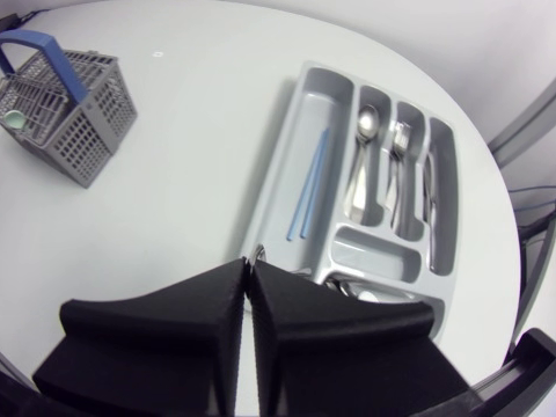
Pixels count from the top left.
**Give me the depth of pixel (105,235). (in inches) Reply in plain English.**
The image puts pixel (105,235) at a depth of 11.2 inches.

**How much farther than pixel (335,126) is pixel (311,52) from the camera, in inches? Reply in plain English.**
The distance from the camera to pixel (311,52) exceeds that to pixel (335,126) by 2.6 inches.

**Please report the distance between the lens and pixel (43,102). (in inches) Reply in plain English.**
As far as I can tell, pixel (43,102) is 7.9 inches from the camera.

